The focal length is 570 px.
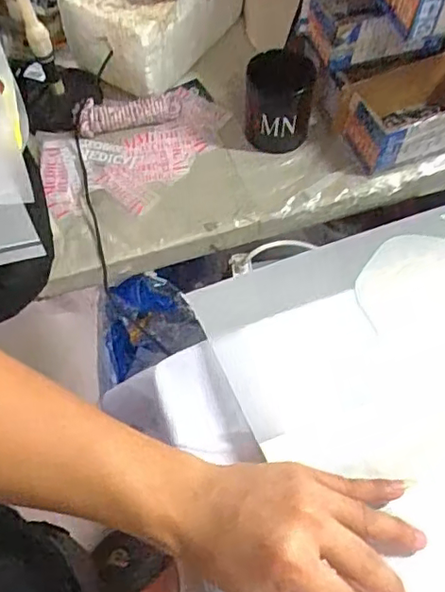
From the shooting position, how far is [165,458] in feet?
1.178

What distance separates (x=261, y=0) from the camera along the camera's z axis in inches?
32.98

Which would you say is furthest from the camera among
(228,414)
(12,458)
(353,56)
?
(353,56)

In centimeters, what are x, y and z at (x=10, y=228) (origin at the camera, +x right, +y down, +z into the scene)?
(-19.4, -6.3, 52.0)

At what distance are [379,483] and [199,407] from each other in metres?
0.141

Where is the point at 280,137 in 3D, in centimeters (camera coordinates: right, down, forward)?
(7.1, -19.7, 69.4)

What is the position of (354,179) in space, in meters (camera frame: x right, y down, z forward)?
(0.164, -0.144, 0.695)

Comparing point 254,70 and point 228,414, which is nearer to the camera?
point 228,414

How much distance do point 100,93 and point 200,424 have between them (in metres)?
0.537

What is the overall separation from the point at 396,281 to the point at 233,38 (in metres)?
0.553

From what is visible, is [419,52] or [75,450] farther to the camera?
[419,52]

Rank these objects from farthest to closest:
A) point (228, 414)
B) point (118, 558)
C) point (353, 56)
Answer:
point (118, 558)
point (353, 56)
point (228, 414)

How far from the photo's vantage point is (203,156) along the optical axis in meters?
0.720

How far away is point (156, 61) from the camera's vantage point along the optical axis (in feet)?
2.344

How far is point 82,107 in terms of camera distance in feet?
2.398

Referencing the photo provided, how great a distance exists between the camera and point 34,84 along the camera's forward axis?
76.2 cm

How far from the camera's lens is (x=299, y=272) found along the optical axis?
0.497 metres

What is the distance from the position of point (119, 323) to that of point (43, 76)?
0.350 m

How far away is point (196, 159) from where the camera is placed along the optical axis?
71.7 centimetres

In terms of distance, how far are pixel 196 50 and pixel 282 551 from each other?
695 mm

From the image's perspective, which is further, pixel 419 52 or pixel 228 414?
pixel 419 52

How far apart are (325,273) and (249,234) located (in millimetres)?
213

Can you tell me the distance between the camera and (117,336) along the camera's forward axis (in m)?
0.756
